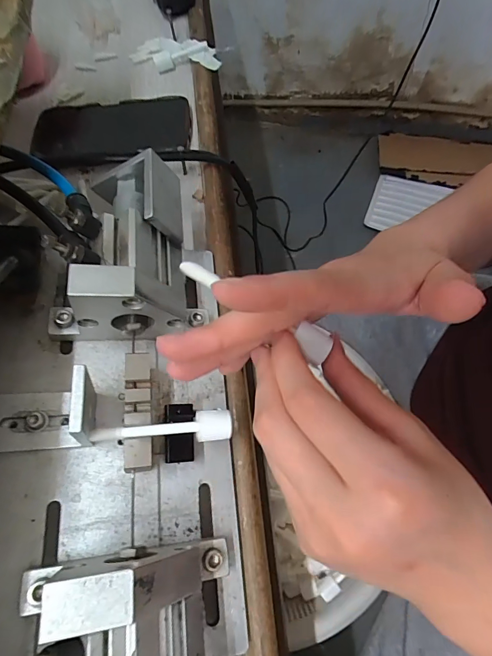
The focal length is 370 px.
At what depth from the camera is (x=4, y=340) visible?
0.250 metres

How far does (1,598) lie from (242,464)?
152mm

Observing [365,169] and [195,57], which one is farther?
[365,169]

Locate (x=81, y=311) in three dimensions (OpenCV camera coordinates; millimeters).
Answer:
(-99, -10, 227)

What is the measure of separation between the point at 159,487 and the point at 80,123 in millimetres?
388

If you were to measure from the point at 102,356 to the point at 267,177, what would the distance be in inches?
47.94

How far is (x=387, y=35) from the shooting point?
3.593 ft

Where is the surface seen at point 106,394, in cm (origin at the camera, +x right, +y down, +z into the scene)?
(-9.5, 4.6, 25.7)

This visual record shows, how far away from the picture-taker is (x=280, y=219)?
1.371 meters

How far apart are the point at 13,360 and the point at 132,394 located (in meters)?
0.088

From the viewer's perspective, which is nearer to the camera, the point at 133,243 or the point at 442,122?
the point at 133,243

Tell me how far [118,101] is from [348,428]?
45.3cm

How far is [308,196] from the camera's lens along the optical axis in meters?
1.338

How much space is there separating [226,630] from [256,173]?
133.0 centimetres

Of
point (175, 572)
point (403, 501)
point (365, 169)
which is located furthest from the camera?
point (365, 169)

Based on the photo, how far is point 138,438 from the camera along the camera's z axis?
0.221m

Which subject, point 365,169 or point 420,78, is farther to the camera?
point 420,78

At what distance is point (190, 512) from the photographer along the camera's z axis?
241 millimetres

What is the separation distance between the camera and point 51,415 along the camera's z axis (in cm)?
23.8

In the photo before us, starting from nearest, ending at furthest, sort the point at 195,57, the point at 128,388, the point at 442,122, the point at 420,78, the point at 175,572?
the point at 175,572 → the point at 128,388 → the point at 195,57 → the point at 420,78 → the point at 442,122

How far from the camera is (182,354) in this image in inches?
6.13

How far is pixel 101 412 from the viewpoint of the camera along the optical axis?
25.1 cm

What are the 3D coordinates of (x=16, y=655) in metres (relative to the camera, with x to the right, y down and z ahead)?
(-0.116, 0.166, 0.190)
